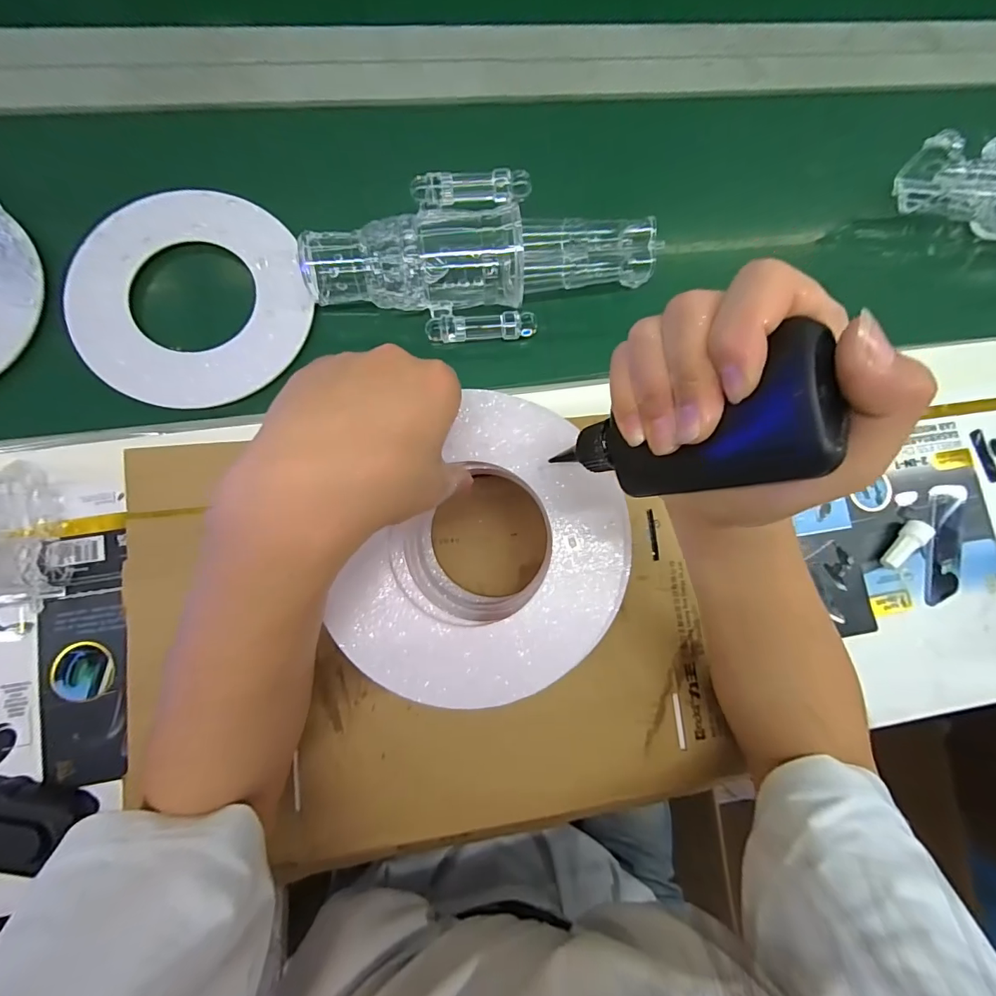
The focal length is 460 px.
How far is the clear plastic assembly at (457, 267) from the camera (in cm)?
38.8
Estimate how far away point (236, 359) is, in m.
0.382
